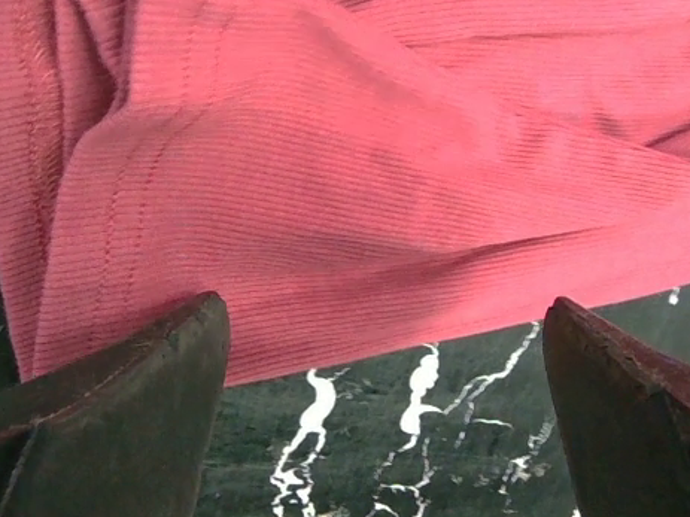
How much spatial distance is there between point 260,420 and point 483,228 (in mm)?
82

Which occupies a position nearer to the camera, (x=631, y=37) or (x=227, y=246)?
(x=227, y=246)

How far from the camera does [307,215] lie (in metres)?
0.15

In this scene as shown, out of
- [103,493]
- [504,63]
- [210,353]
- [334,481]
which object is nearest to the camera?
[103,493]

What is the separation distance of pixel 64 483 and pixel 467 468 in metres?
0.17

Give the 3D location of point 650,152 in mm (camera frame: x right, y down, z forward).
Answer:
(86, -30, 174)

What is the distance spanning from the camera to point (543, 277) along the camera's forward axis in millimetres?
190

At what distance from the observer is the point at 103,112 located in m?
0.13

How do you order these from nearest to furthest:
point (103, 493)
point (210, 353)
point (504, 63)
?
point (103, 493), point (210, 353), point (504, 63)

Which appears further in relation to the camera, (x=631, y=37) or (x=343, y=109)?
(x=631, y=37)

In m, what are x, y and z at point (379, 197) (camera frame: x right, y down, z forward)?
(0.008, -0.015, 0.154)

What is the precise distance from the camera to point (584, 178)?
0.17 m

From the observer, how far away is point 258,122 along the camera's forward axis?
13.8 centimetres

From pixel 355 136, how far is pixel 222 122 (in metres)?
0.03

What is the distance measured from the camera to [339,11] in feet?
0.45

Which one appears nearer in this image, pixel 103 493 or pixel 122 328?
pixel 103 493

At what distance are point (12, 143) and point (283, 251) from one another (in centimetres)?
6.0

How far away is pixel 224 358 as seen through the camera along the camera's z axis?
15.1 centimetres

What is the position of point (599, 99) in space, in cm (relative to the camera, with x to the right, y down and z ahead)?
(7.1, -4.5, 17.3)

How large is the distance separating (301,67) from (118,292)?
6.2 centimetres

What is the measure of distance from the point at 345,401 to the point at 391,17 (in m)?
0.11

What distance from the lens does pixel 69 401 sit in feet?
0.29

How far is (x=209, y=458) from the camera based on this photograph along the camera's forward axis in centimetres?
18.5
